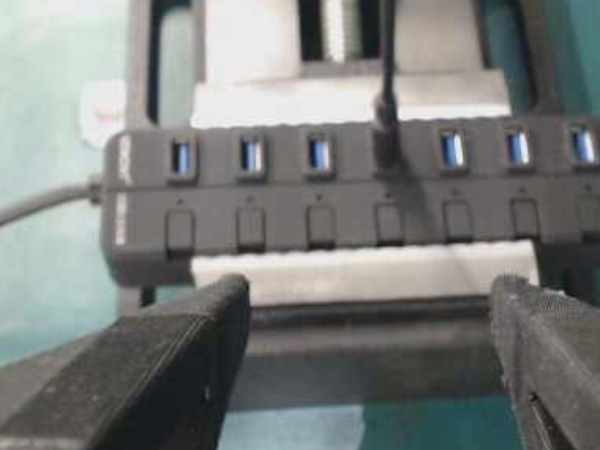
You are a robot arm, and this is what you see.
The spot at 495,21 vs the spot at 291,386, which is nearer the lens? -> The spot at 291,386.
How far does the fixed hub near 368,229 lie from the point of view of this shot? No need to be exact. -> Approx. 306 millimetres.
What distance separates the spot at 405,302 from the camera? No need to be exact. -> Approx. 296 millimetres.
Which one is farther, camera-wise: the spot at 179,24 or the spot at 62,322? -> The spot at 179,24.
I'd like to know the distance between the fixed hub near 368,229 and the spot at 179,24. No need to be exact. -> Approx. 154 millimetres.
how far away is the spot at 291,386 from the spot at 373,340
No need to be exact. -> Approx. 35 millimetres.
